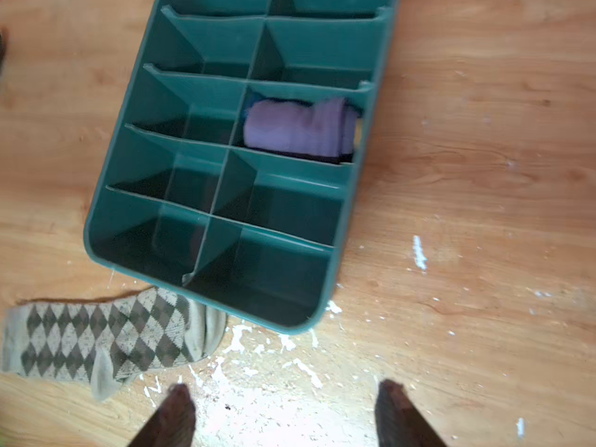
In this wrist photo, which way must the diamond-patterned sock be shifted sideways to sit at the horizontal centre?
right
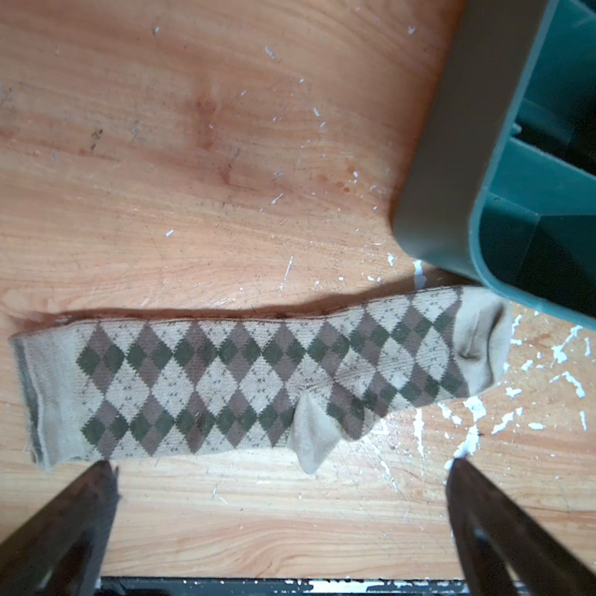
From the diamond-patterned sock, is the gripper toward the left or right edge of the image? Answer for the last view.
right
